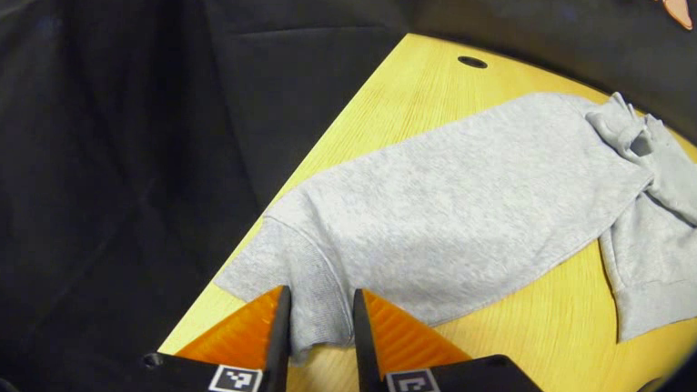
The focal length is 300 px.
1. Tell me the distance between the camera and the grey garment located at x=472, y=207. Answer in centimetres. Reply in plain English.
That's 18.6 cm.
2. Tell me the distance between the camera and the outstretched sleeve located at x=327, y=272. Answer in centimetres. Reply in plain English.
That's 14.6 cm.
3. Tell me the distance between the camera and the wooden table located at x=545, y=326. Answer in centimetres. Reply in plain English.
That's 13.1 cm.
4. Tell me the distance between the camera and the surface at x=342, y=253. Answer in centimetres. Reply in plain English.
That's 16.0 cm.
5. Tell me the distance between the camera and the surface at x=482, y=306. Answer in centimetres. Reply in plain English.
That's 14.3 cm.
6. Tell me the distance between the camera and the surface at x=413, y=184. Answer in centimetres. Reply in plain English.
That's 20.0 cm.
